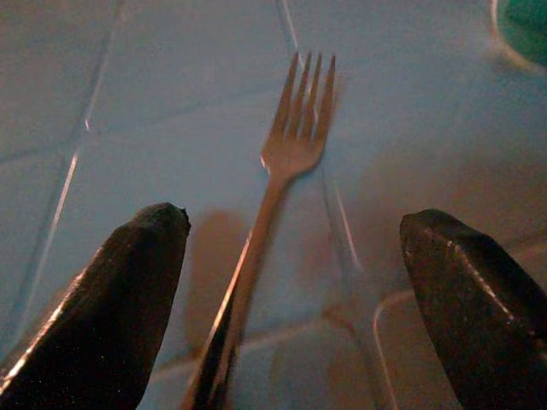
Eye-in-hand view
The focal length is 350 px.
> Depth reading at pixel (x=260, y=55) in m? Answer in JSON.
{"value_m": 0.166}
> distance from camera to pixel (x=108, y=264) in m? Answer in JSON.
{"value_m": 0.066}
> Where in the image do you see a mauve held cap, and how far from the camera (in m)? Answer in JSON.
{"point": null, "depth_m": null}
> Where in the image do you see a metal fork, and how far from the camera (in m)? Answer in JSON.
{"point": [294, 145], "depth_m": 0.128}
